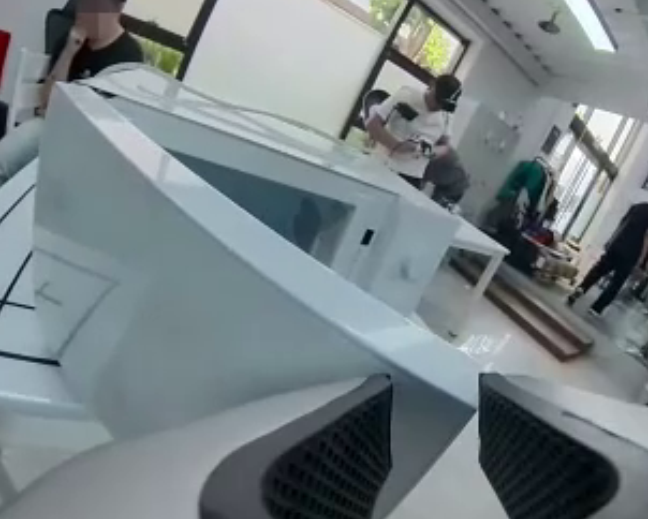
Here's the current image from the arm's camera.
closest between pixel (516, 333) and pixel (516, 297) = Pixel (516, 333)
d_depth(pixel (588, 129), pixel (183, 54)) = 112 cm
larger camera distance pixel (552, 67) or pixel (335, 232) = Pixel (552, 67)
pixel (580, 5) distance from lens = 129 cm
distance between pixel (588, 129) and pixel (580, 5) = 370 cm
